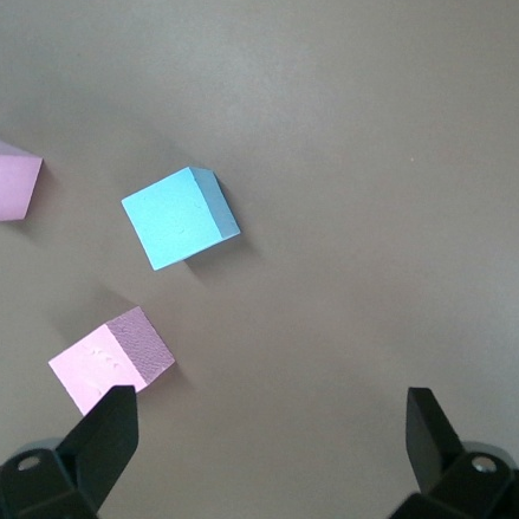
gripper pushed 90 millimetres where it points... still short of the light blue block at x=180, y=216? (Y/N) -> Y
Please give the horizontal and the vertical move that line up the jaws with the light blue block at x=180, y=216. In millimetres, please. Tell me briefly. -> About 79 millimetres to the left and 64 millimetres up.
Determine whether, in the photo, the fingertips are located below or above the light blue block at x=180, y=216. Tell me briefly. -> The fingertips appear below the light blue block at x=180, y=216 in the photo.
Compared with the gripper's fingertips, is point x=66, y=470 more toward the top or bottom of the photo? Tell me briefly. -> Point x=66, y=470 is closer to the bottom edge than the gripper's fingertips.
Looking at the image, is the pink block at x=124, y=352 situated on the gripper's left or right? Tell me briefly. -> Left, that's it.
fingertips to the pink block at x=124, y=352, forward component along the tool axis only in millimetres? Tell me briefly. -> About 191 millimetres along the axis.
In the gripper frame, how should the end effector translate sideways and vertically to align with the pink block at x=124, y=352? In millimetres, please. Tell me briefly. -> Move 128 millimetres to the left and 43 millimetres down.
